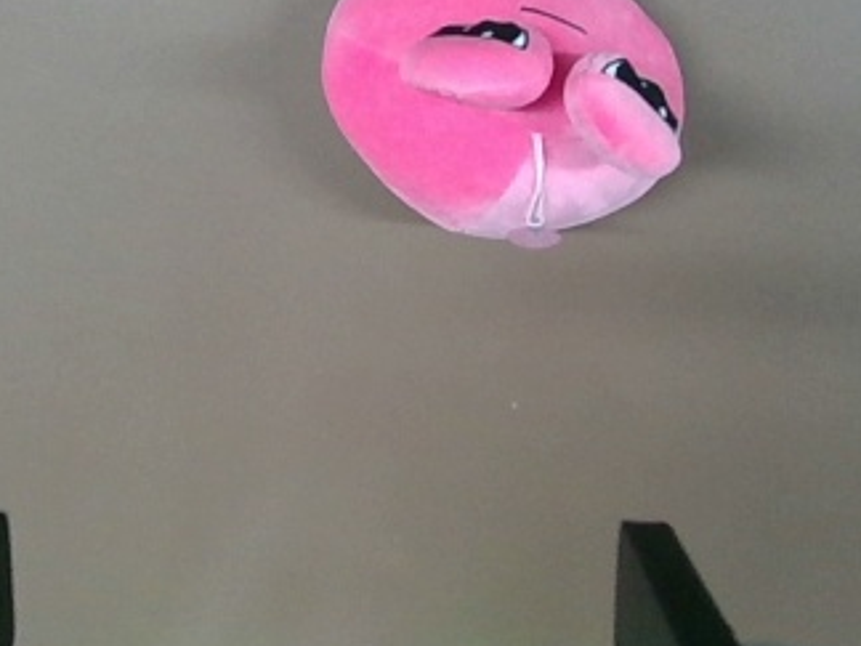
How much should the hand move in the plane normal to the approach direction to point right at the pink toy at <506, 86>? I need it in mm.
right by 60; up by 84
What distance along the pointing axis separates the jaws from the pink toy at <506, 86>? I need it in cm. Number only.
25.5
